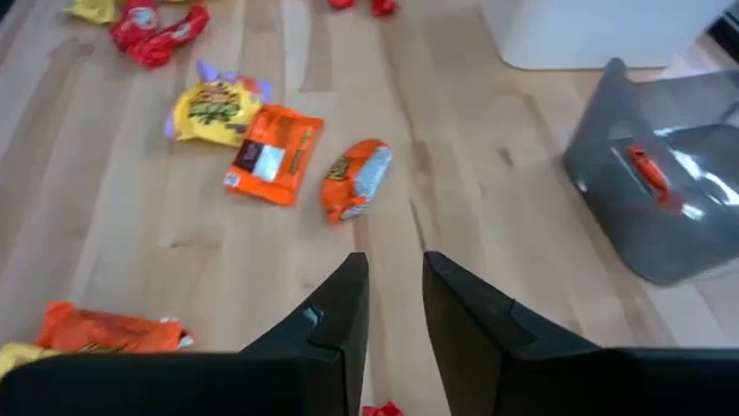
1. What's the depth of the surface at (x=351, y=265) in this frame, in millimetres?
95 millimetres
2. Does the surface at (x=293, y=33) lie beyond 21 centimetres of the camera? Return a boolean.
true
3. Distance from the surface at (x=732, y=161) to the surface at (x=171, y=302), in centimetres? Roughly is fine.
43 centimetres
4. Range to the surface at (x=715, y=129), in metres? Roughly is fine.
0.33 metres
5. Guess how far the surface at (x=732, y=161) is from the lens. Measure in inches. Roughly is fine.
12 inches
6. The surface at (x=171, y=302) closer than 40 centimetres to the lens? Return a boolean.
true
